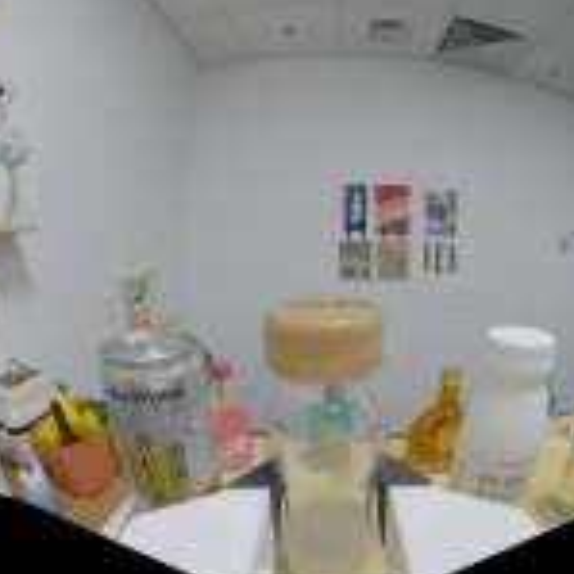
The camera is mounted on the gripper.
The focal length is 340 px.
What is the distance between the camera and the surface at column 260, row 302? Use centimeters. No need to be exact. approx. 201 centimeters
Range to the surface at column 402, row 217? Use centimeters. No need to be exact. approx. 184 centimeters
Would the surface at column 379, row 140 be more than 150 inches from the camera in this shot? no
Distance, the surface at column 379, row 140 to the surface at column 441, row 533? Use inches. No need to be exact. approx. 81 inches
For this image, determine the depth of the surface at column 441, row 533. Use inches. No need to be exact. approx. 2 inches
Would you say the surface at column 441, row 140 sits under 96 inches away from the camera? yes
